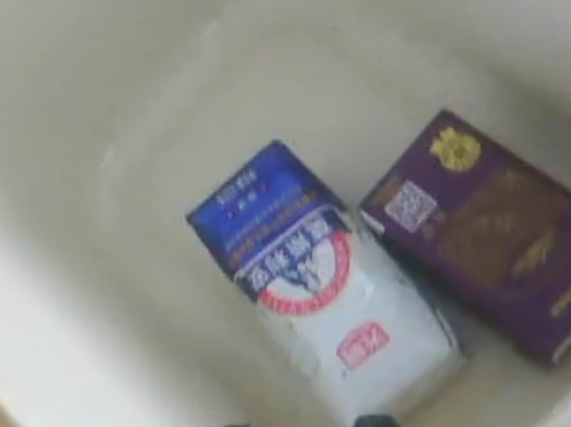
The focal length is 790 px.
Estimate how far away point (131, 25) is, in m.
0.327
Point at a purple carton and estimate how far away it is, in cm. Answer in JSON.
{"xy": [532, 257], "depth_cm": 26.8}
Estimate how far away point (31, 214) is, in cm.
30.3
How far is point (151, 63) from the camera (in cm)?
34.8
